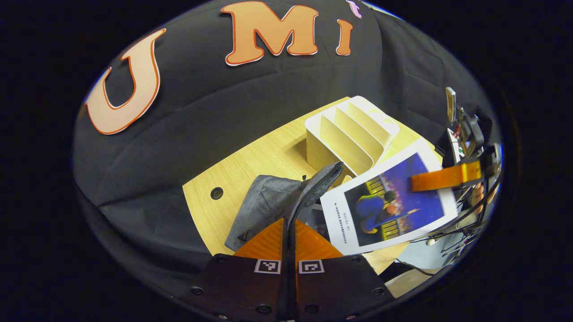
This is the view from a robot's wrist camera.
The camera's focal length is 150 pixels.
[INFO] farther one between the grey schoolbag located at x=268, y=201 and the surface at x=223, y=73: grey schoolbag located at x=268, y=201
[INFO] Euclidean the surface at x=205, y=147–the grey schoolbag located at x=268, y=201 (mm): 309
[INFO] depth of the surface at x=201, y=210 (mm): 444
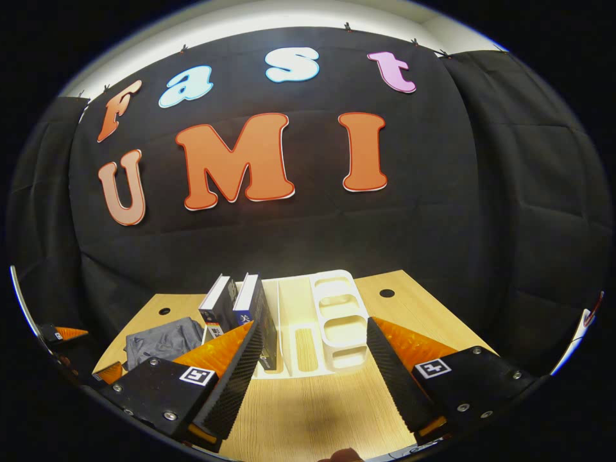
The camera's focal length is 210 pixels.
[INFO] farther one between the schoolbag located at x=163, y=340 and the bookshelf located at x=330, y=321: schoolbag
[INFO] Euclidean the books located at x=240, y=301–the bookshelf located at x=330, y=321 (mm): 183
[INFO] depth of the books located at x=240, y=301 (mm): 344
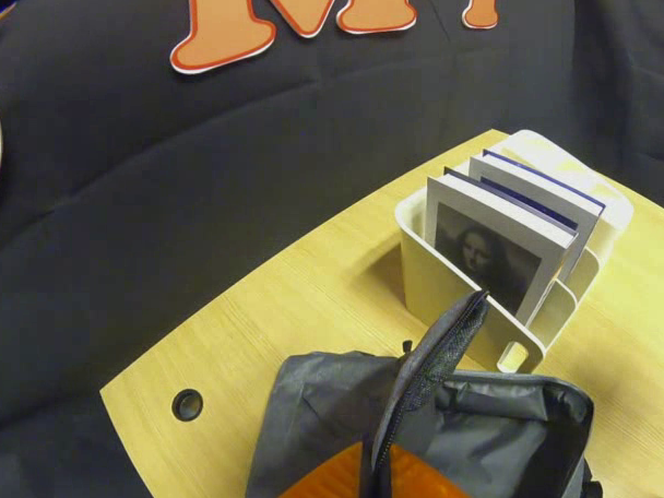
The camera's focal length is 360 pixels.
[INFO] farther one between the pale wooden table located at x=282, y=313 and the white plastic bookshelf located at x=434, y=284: pale wooden table
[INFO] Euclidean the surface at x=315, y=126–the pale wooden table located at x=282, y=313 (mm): 325
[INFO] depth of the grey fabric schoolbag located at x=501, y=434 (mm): 310
